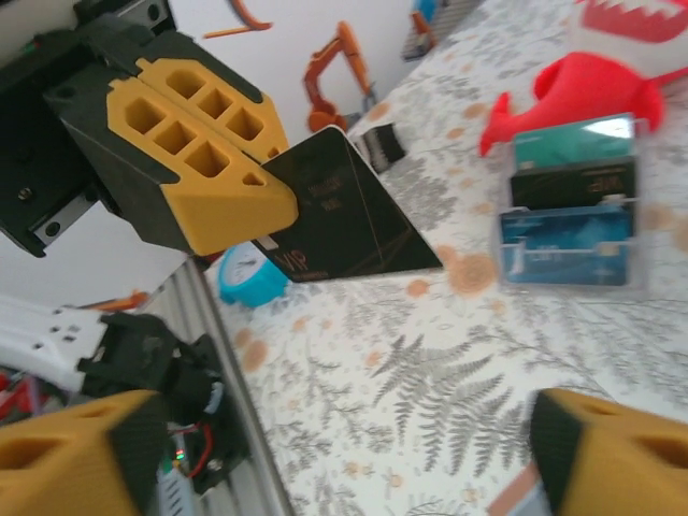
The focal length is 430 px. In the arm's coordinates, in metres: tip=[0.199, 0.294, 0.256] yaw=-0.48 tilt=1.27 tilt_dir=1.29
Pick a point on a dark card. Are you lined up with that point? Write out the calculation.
Dark card: at (344, 215)
Where the gripper would land if lowered vertically: below the picture
Gap right in the picture ≈ 0.002 m
Gap up in the picture ≈ 0.062 m
Picture right, in the arm's axes = (cos(yaw), sin(yaw)) = (cos(-0.48), sin(-0.48)) = (0.887, -0.462)
Picture up, in the arm's axes = (-sin(yaw), cos(yaw)) = (0.462, 0.887)
Move = gap right × picture right + gap up × picture up = 0.002 × (0.887, -0.462) + 0.062 × (0.462, 0.887) = (0.030, 0.054) m
Goal = tip + move = (0.199, 0.294) + (0.030, 0.054) = (0.229, 0.348) m
Length of the move = √(0.030² + 0.054²) = 0.062 m
Lined up (within 0.02 m)? 0.062 ≥ 0.02, so no
